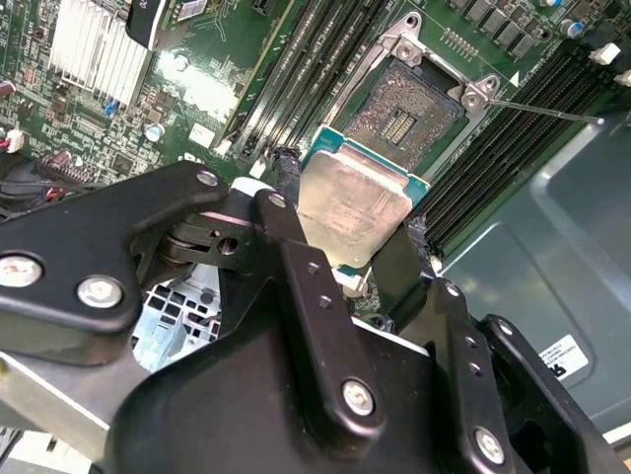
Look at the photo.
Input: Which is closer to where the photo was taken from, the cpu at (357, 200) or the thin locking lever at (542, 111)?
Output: The cpu
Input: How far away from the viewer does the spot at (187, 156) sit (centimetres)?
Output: 24.4 centimetres
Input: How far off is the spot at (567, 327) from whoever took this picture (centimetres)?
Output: 18.0 centimetres
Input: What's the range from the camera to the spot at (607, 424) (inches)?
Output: 5.6 inches
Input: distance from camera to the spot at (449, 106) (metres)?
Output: 0.219 metres
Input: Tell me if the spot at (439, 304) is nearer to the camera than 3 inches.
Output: No
